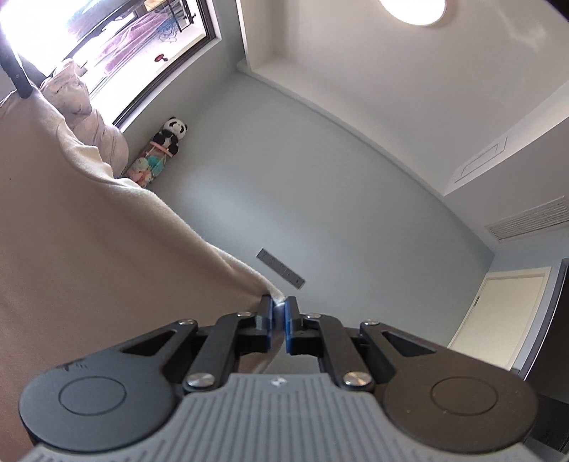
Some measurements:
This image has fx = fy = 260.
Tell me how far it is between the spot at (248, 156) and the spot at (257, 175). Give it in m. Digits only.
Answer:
0.207
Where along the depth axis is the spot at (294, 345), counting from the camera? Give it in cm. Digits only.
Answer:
9.0
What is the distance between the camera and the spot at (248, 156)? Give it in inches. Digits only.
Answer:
91.4
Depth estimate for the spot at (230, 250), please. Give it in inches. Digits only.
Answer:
86.2
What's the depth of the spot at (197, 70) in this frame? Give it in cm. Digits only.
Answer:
205.7
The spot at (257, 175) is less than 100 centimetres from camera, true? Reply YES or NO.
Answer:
NO.
